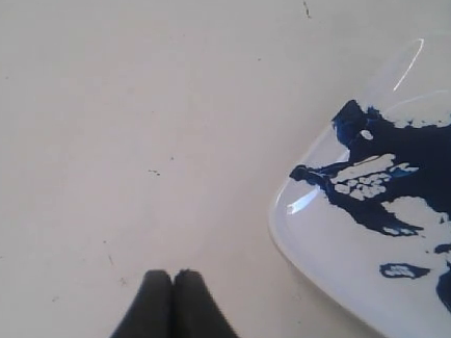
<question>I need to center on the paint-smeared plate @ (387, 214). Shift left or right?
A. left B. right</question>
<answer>B.</answer>
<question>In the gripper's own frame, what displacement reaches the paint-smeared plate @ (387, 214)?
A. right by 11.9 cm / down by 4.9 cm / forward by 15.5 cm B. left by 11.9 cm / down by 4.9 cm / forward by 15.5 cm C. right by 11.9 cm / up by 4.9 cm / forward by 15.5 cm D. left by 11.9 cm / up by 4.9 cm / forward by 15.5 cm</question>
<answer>A.</answer>
